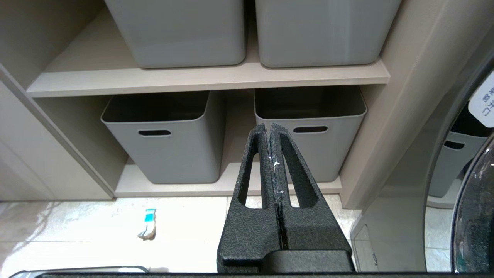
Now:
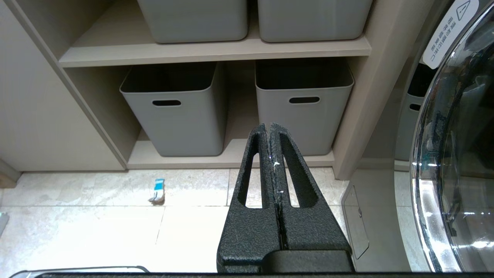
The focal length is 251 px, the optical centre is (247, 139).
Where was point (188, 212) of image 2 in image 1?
[182, 248]
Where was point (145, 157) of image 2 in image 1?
[134, 185]
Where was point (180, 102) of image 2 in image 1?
[169, 132]
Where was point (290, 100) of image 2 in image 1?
[294, 130]
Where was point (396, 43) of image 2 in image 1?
[423, 74]
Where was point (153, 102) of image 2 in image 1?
[140, 132]
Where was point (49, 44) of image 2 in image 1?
[13, 73]
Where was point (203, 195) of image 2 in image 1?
[198, 228]
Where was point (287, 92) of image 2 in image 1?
[291, 122]
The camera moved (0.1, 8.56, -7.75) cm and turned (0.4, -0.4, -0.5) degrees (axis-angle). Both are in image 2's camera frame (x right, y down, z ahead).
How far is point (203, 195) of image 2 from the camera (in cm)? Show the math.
Match in image 1: (198, 228)
Lens distortion: small
Corrected for the turn = (198, 228) rotated by (-0.4, 0.4, 0.5) degrees = (199, 229)
Parallax in y = 229 - 195 = 34 px
Pixels from centre = 229 - 139 = 90 px
Depth = (focal length · move down - pixels from centre · move ahead) / parallax = (251 · 8.56 - 90 · (-7.75)) / 34 = (2148.56 - (-697.5)) / 34 = 2846.06 / 34 = 83.7 cm
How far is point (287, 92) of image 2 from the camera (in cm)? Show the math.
Match in image 1: (291, 122)
Lens distortion: small
Corrected for the turn = (291, 122) rotated by (-0.4, 0.4, 0.5) degrees = (293, 124)
Parallax in y = 124 - 92 = 32 px
Pixels from centre = 124 - 139 = -15 px
Depth = (focal length · move down - pixels from centre · move ahead) / parallax = (251 · 8.56 - (-15) · (-7.75)) / 32 = (2148.56 - 116.25) / 32 = 2032.31 / 32 = 63.5 cm
